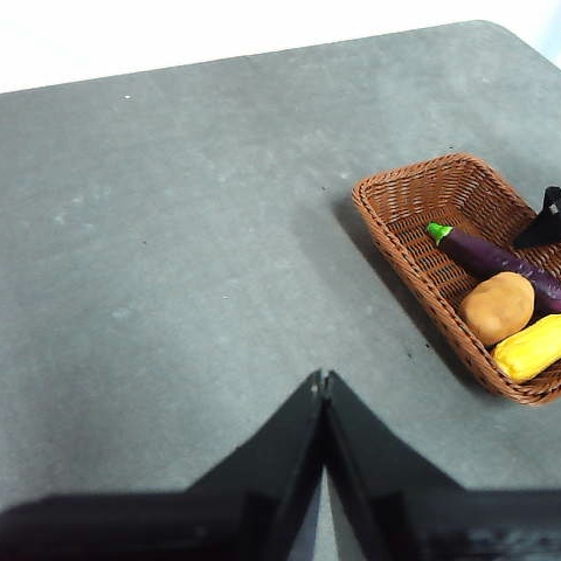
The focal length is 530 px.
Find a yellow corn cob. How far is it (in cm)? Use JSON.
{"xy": [526, 353], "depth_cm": 48.0}
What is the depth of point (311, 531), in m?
0.11
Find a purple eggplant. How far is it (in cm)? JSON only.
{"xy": [484, 260], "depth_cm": 56.9}
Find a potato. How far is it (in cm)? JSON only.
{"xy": [497, 309], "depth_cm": 49.8}
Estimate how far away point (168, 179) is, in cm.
61.6
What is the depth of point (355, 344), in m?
0.52
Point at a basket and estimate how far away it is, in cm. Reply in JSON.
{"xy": [452, 189], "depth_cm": 65.9}
